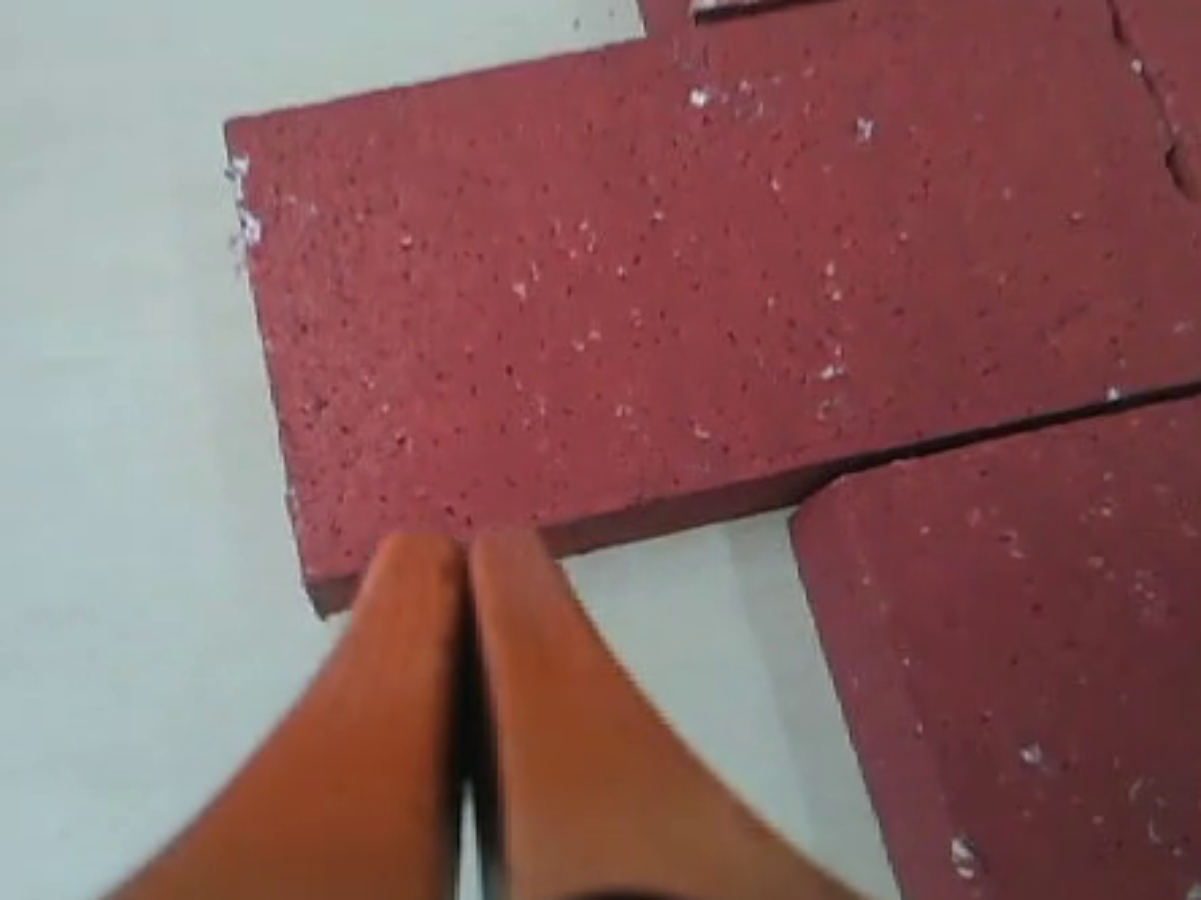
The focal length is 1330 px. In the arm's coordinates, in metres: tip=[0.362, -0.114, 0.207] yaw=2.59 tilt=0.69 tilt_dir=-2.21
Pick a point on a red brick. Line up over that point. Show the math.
Red brick: at (1064, 617)
Spot straight below the gripper: (396, 692)
Offset right in the picture ≈ 0.147 m
Offset up in the picture ≈ 0.017 m
Picture right, in the arm's axes = (cos(yaw), sin(yaw)) = (cos(2.59), sin(2.59)) = (-0.852, 0.524)
Picture up, in the arm's axes = (-sin(yaw), cos(yaw)) = (-0.524, -0.852)
Move = offset right × picture right + offset up × picture up = 0.147 × (-0.852, 0.524) + 0.017 × (-0.524, -0.852) = (-0.134, 0.063) m
New position = tip + move = (0.362, -0.114) + (-0.134, 0.063) = (0.228, -0.051) m
Length of the move = √((-0.134)² + 0.063²) = 0.148 m
Lined up before moving (within 0.02 m)? 0.148 ≥ 0.02, so no
